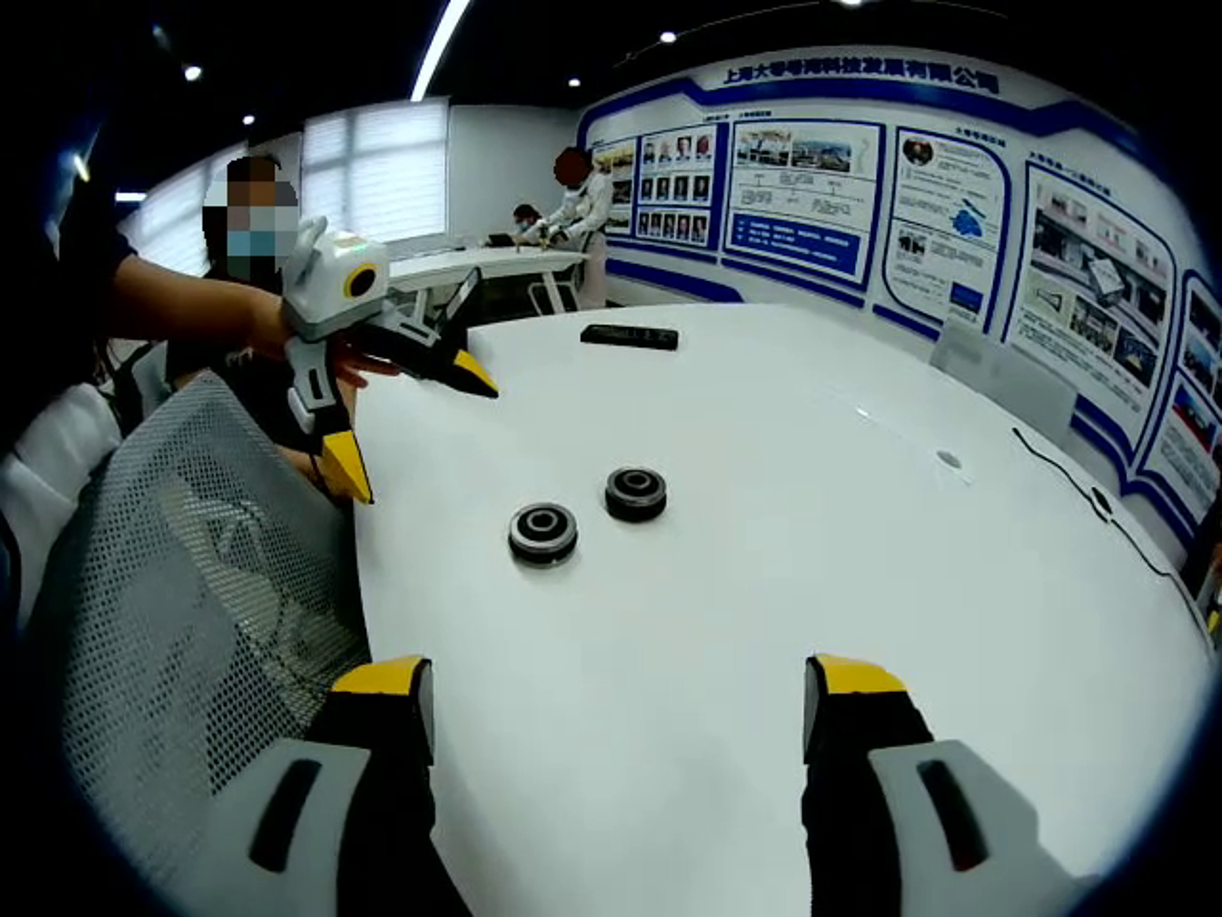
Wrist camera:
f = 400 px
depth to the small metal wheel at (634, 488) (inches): 10.9
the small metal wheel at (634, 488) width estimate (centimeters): 4.1
